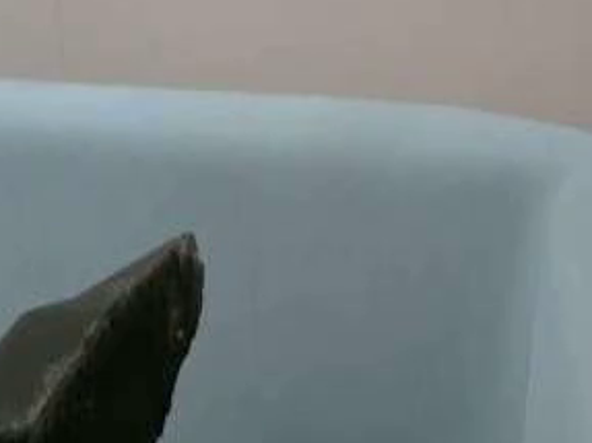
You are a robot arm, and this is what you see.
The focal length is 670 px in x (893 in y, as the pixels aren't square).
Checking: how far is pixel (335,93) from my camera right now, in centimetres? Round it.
about 84 cm
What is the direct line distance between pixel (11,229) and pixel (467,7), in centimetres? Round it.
about 55 cm
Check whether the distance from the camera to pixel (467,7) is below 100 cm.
yep
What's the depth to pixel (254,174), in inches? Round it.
about 29 in
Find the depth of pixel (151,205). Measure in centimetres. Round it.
about 76 cm
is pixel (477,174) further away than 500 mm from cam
yep
